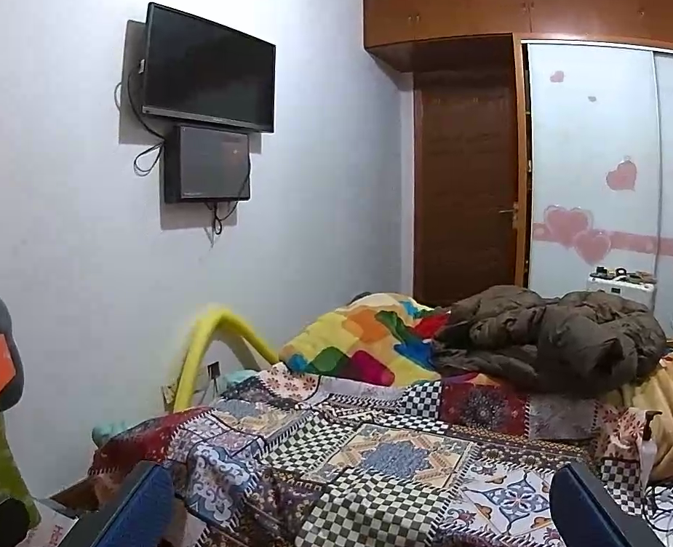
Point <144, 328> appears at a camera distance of one hundred fifty-one centimetres.
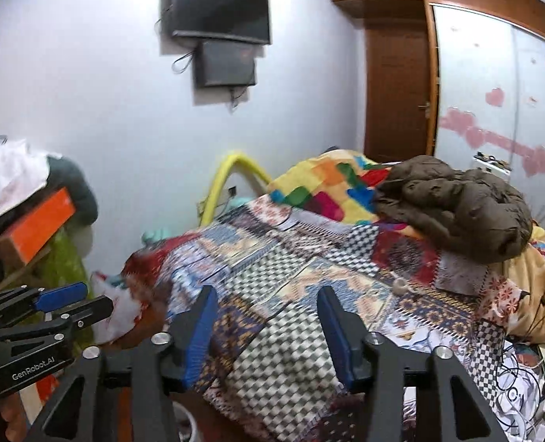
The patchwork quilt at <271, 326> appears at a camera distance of forty-four centimetres.
